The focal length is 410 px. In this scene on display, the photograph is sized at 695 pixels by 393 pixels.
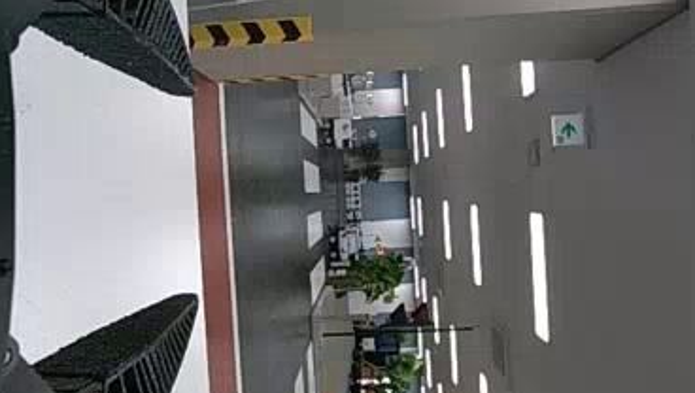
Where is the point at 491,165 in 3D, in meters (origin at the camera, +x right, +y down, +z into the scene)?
(1.958, -0.423, 5.499)

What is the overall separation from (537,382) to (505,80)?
3413 millimetres

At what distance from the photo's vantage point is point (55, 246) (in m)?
0.320

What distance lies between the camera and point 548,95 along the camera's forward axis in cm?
367.4

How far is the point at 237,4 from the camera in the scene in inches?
83.41

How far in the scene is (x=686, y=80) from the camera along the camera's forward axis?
2060mm

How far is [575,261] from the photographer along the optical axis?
3.361 m

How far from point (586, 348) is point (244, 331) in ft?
9.028

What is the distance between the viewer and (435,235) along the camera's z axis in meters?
8.067

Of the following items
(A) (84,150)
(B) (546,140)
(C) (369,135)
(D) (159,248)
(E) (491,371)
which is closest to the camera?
(A) (84,150)

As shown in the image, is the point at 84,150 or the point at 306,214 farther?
the point at 306,214

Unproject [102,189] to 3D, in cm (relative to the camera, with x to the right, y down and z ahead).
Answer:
(-22.6, -0.6, 38.2)

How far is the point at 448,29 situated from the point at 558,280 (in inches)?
103.99

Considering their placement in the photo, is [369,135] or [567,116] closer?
[567,116]

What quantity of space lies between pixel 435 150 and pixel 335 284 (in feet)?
10.581

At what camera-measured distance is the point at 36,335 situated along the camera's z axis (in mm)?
300

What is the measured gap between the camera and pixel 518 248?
469.5cm

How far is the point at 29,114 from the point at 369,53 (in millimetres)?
2390

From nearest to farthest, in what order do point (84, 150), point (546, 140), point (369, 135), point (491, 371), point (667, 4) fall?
point (84, 150) → point (667, 4) → point (546, 140) → point (491, 371) → point (369, 135)

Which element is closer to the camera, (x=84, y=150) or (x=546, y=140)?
(x=84, y=150)

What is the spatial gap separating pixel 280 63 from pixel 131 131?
2.296 meters

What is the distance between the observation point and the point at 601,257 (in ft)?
9.735

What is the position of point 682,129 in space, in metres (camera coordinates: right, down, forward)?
(1.774, -0.355, 2.103)
